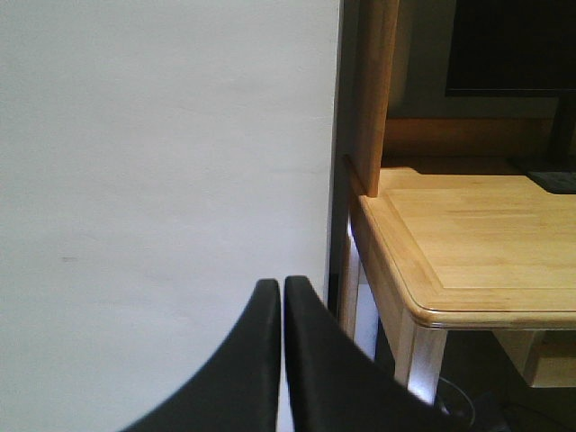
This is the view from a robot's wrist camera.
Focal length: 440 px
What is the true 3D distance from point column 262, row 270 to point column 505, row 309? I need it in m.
0.436
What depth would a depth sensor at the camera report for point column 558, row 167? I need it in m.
0.857
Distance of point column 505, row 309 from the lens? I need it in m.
0.474
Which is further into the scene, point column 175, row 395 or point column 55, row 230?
point column 55, row 230
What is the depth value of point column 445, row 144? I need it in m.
0.941
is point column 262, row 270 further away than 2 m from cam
No
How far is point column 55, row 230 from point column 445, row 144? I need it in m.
0.776
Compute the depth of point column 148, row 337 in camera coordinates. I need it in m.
0.880
